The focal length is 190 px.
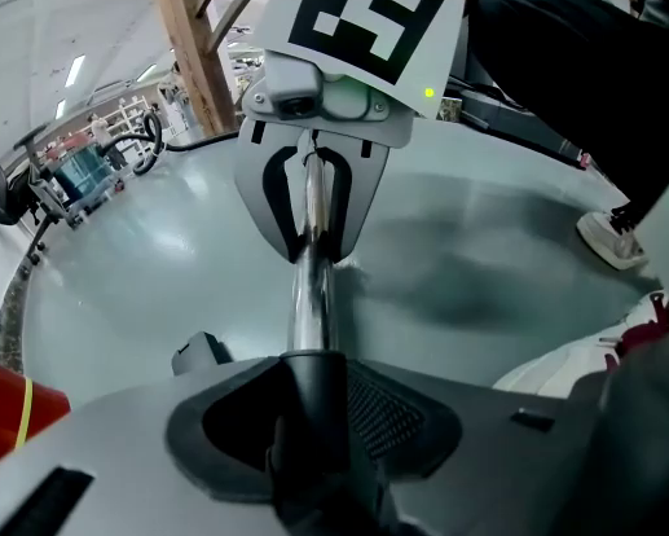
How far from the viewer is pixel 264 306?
0.185 meters

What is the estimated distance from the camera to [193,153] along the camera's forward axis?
29.97 inches

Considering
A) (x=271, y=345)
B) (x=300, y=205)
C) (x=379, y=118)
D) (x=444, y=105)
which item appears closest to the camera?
(x=379, y=118)

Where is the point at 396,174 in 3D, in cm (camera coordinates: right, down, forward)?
(11.9, -17.5, 34.1)

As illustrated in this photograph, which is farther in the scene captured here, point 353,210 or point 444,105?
point 444,105

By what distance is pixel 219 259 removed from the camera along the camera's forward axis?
0.762 ft

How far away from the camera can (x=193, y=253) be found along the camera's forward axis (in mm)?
246

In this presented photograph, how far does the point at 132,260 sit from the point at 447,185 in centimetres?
59.1

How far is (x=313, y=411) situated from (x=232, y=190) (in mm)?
428

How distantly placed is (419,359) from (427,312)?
0.146 ft

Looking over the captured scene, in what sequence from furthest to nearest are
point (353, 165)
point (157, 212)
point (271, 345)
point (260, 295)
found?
point (157, 212) → point (260, 295) → point (271, 345) → point (353, 165)

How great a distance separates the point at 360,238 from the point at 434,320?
123mm

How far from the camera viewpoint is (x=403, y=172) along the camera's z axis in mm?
344

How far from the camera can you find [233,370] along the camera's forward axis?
7.2 centimetres

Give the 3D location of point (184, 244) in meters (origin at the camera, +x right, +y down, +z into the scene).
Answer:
(-0.244, -0.040, 0.263)

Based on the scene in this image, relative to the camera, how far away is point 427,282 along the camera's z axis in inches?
7.57

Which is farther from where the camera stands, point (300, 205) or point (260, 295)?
point (300, 205)

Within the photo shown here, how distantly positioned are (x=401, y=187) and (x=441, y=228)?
0.112 meters

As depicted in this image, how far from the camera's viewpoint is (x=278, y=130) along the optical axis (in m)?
0.105

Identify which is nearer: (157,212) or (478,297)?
(478,297)

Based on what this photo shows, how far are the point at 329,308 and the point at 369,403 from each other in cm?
6.2

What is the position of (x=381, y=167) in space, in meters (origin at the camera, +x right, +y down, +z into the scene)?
(0.033, -0.069, 0.126)

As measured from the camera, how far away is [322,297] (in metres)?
0.128
